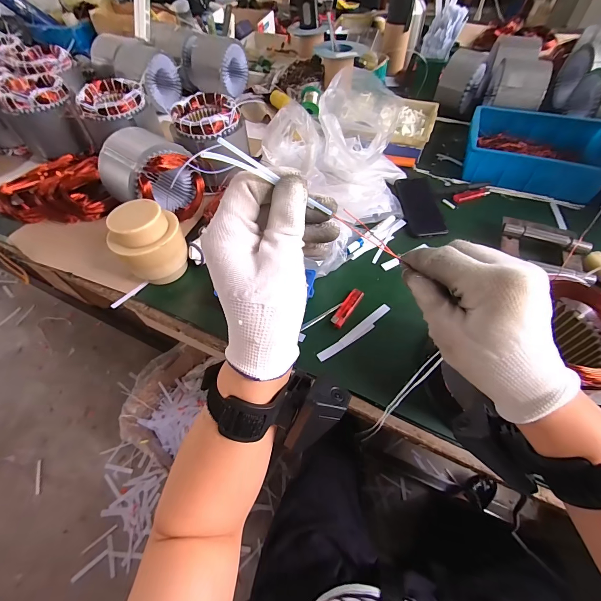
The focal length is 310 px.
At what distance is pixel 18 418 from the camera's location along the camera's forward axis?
1.252 metres

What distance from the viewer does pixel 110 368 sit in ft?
4.527

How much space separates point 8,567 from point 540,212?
1.805 m

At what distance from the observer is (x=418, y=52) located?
2.925 feet

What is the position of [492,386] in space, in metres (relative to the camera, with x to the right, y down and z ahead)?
(0.117, 0.052, 0.183)

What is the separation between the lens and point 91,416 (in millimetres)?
1252

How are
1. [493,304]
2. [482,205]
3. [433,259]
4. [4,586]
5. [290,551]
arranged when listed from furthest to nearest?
1. [4,586]
2. [482,205]
3. [290,551]
4. [433,259]
5. [493,304]

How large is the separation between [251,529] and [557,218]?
1157 millimetres

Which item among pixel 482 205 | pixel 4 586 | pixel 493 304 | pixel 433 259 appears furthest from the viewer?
pixel 4 586

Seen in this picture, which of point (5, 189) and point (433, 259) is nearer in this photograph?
point (433, 259)

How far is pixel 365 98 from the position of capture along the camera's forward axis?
81.2 centimetres

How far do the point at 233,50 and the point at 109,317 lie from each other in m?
1.258

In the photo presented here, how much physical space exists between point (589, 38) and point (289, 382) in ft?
4.545

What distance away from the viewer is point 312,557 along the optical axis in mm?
500

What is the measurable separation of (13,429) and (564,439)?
171.5 centimetres

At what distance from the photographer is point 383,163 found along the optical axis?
0.722 m

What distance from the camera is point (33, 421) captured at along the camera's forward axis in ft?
4.099

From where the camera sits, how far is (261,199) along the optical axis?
184 millimetres

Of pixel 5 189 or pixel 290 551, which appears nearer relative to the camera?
pixel 290 551

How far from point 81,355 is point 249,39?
1545 millimetres

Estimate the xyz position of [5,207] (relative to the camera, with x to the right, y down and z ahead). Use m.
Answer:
(-0.691, -0.219, 0.734)

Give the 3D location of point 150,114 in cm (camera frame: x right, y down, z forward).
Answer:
(-37.2, -46.3, 77.1)
